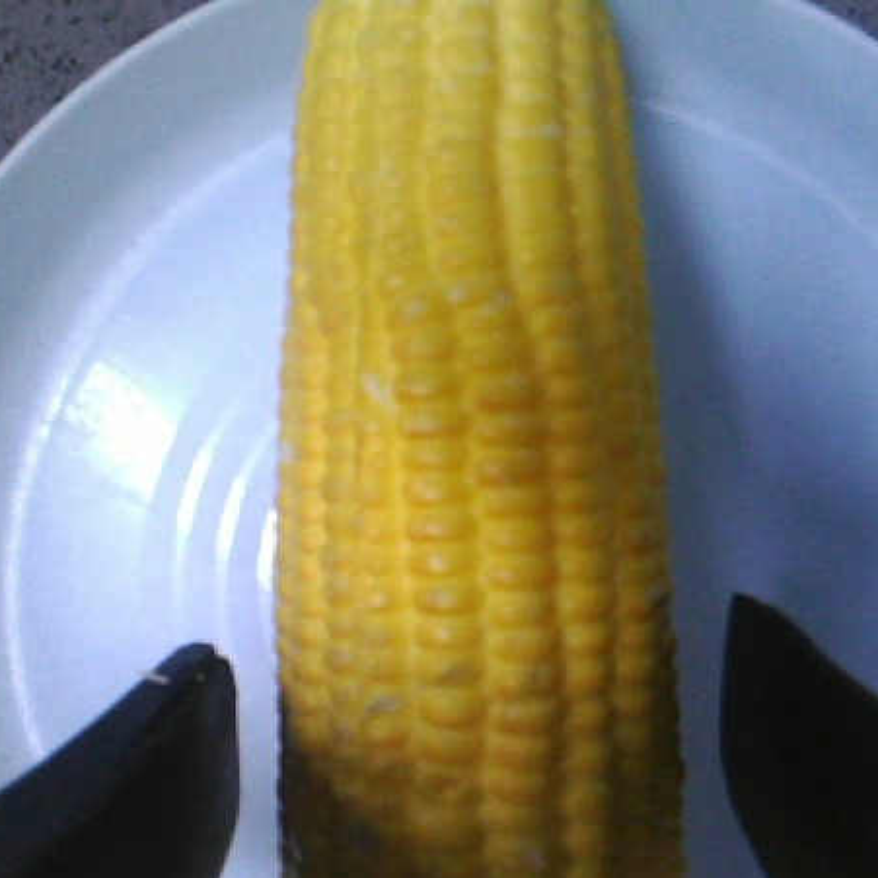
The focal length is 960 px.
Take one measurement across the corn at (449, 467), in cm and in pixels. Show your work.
Actual size ≈ 4.6 cm
Opposite edges: (280, 472), (661, 462)
Size in the image = √((661 - 280)² + (472 - 462)²) = 381 px
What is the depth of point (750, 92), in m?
0.14
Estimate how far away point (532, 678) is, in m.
0.10
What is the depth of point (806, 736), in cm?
9.4
